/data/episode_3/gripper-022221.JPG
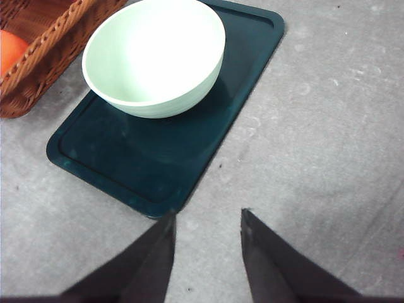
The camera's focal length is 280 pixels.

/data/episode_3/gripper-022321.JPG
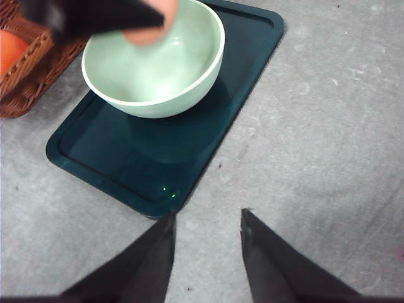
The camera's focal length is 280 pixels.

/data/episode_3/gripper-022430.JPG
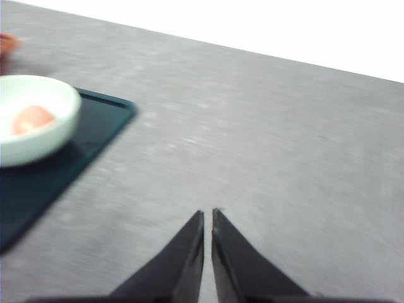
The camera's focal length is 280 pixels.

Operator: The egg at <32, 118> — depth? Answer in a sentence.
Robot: It's about 311 mm away.
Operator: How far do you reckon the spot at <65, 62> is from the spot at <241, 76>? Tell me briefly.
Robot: roughly 321 mm
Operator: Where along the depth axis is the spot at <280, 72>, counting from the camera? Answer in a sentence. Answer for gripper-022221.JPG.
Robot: The spot at <280, 72> sits about 303 mm away.
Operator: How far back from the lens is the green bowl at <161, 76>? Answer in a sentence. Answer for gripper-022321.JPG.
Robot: It's 311 mm away.
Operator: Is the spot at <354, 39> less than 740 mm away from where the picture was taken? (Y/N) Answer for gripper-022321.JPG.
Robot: Y
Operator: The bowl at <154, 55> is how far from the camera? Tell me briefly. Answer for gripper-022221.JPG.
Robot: Somewhere near 314 mm.
